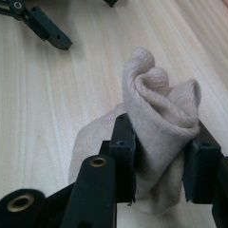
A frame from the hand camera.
true distance point [143, 41] to the beige sock at [162, 114] (millimetres):
130
the beige sock at [162, 114] range from camera (millimetres):
80
larger camera distance point [194, 125] or point [213, 55]:
point [213, 55]
range delta point [143, 41] minus point [188, 125] (millimetres):
112
straight-line distance point [213, 55] to point [210, 26] (millimetres):
35
range point [188, 125] to point [166, 164] (millimetres):
18
